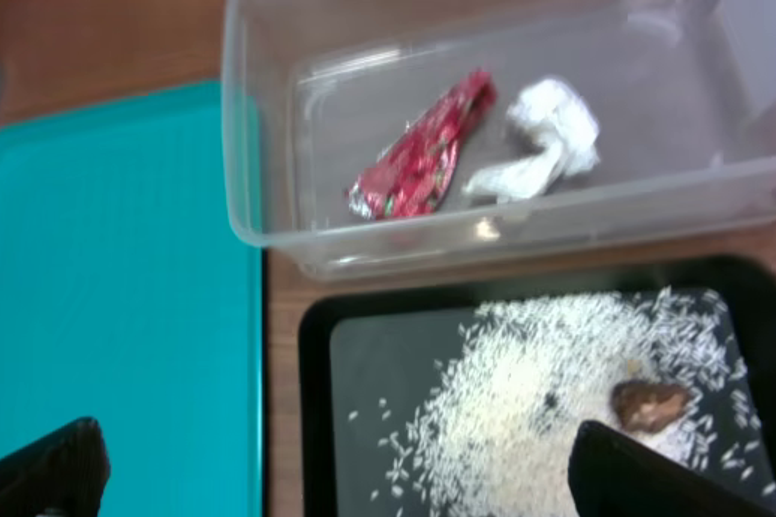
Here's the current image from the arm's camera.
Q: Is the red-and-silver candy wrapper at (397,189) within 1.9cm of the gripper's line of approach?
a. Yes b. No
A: b.
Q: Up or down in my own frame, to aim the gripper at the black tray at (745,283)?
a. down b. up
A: a.
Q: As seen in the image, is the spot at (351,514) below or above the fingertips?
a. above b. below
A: b.
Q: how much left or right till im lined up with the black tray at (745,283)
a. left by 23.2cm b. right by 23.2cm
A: b.
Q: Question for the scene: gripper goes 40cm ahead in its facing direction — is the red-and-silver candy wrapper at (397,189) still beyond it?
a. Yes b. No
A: b.
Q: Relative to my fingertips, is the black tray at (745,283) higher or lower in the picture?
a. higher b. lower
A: a.
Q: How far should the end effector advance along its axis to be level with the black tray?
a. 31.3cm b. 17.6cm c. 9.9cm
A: b.
